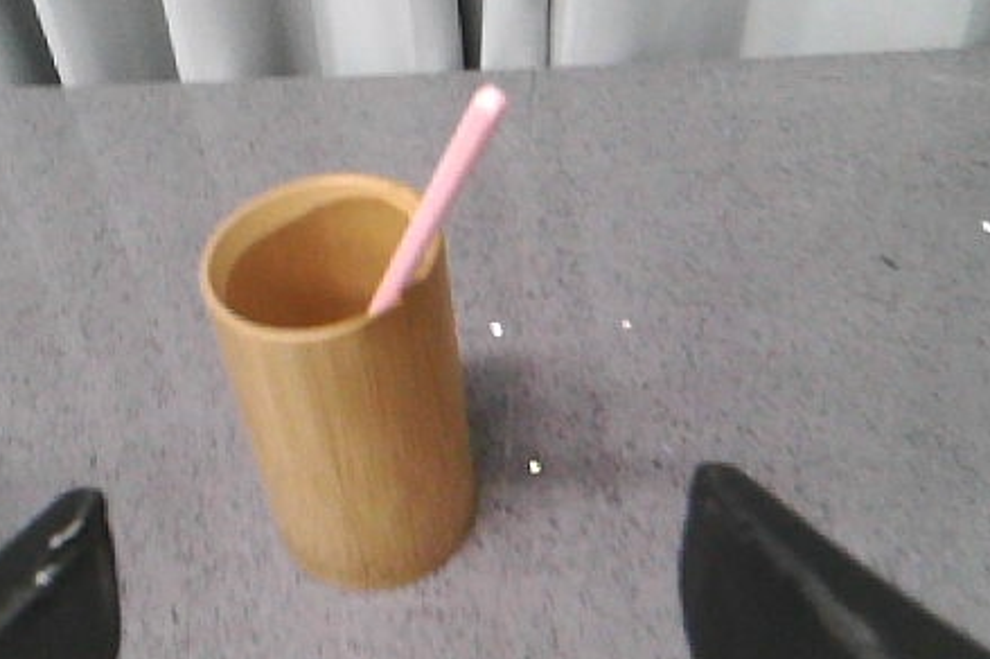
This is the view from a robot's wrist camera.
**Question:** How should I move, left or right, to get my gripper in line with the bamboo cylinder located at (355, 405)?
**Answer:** For the bamboo cylinder located at (355, 405), it's left.

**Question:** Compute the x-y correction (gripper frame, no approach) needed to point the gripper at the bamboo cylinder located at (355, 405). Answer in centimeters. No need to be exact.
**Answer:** You'd move 2 cm to the left and 9 cm down.

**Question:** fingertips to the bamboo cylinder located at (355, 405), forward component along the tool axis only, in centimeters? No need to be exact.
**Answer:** Something like 21 cm.

